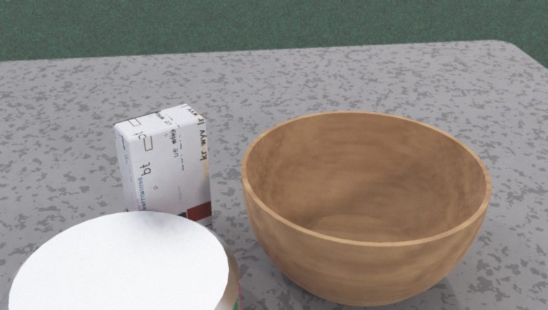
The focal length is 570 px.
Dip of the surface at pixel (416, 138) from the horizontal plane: 86 degrees
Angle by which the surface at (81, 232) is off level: 0 degrees
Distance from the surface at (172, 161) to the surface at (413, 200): 12 cm
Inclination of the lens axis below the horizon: 31 degrees
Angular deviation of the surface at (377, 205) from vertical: 42 degrees
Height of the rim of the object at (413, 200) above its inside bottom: 5 cm
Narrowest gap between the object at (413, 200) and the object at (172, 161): 2 cm
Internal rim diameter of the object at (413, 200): 10 cm
